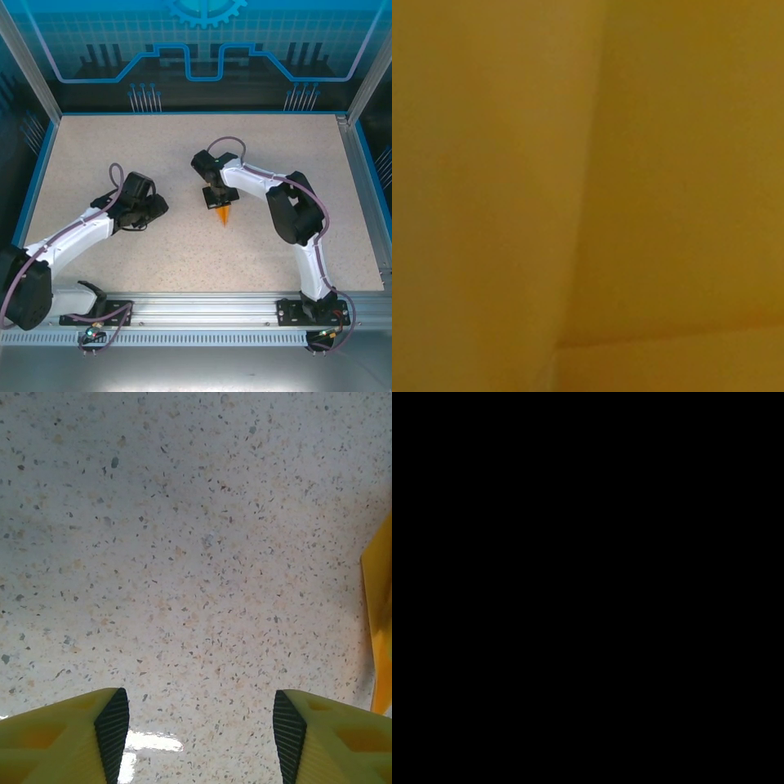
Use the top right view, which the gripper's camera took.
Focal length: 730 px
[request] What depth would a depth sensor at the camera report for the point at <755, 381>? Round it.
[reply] 4 in
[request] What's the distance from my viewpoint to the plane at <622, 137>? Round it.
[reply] 3 in
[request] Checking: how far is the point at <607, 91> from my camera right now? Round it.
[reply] 3 in
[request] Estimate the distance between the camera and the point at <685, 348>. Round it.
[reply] 4 in
